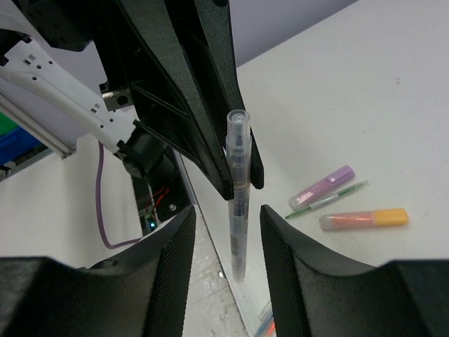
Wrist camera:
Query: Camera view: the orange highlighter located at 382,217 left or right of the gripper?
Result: right
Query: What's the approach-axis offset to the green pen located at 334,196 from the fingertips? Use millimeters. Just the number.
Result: 175
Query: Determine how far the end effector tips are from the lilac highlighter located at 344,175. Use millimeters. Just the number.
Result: 357
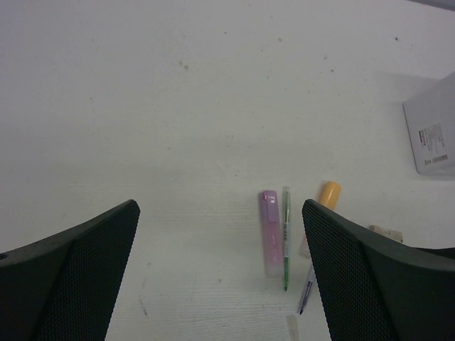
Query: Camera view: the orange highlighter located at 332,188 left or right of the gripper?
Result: right
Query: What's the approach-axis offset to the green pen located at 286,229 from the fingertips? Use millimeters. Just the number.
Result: 121
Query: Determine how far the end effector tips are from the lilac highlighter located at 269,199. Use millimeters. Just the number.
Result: 247
